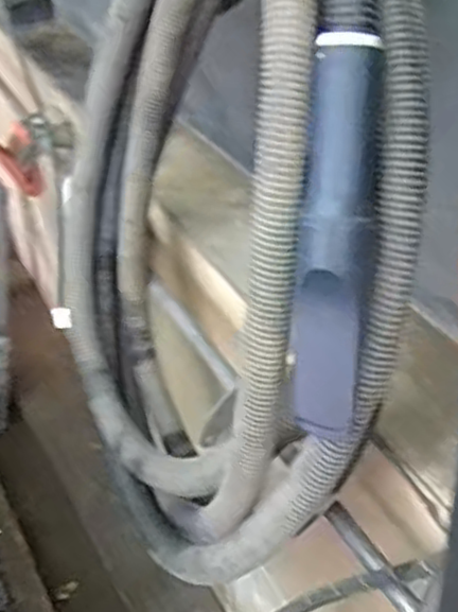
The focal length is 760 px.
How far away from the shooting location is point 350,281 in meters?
0.55

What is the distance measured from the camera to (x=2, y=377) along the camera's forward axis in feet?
7.72

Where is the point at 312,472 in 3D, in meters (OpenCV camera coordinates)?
(0.071, 0.140, 0.645)

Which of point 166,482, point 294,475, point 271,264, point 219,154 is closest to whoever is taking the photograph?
point 271,264

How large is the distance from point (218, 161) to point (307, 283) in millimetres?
677

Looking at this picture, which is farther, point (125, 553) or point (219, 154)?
point (125, 553)

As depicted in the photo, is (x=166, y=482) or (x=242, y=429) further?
(x=166, y=482)

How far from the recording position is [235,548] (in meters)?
0.74

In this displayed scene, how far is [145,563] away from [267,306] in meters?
1.39

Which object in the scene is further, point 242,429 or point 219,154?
point 219,154

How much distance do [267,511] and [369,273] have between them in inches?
10.35

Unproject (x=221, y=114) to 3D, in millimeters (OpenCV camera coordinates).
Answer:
(-13, -306, 1196)

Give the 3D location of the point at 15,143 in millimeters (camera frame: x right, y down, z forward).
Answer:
(-396, -302, 1419)

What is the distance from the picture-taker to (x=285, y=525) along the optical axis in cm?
68.8

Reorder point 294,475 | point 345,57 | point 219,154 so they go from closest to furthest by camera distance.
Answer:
point 345,57, point 294,475, point 219,154

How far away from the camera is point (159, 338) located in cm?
105.1

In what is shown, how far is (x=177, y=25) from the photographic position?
0.80 metres

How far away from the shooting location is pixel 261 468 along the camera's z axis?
0.72 metres

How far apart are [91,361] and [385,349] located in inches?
20.48

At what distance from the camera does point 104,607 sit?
190.4cm

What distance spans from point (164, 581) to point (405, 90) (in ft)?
5.01

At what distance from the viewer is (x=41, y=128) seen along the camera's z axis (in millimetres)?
1388

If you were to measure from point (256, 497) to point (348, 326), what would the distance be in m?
0.25
